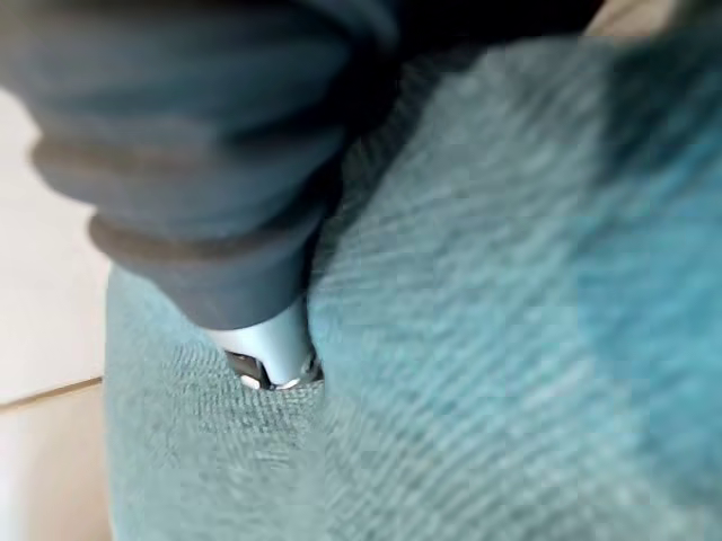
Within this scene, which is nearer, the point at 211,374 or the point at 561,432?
the point at 561,432

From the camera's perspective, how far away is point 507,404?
59 millimetres

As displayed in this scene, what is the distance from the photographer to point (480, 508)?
0.060 metres

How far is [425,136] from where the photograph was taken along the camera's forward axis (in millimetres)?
53

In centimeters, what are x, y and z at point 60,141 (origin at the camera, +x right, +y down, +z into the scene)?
(-3.9, -2.0, 4.9)

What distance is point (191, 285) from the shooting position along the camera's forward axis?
0.067 meters

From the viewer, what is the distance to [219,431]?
0.327ft

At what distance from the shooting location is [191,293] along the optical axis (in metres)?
0.069

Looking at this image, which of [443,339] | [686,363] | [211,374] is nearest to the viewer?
[686,363]

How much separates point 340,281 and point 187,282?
0.093 ft

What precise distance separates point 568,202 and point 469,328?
25 mm

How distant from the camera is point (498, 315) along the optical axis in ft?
0.199

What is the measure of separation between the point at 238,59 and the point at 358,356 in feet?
0.151

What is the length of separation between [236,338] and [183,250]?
0.084 ft

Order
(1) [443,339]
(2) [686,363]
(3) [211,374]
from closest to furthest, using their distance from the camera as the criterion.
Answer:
(2) [686,363] < (1) [443,339] < (3) [211,374]

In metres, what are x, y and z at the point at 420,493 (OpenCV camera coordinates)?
(0.015, 0.040, 0.070)

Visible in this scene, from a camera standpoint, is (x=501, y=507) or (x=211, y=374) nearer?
(x=501, y=507)

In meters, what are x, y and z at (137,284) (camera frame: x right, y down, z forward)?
(-0.079, -0.001, 0.136)

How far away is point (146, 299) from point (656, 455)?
14.4cm

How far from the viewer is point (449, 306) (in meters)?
0.067

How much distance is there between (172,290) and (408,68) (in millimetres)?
56

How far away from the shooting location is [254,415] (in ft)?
0.311
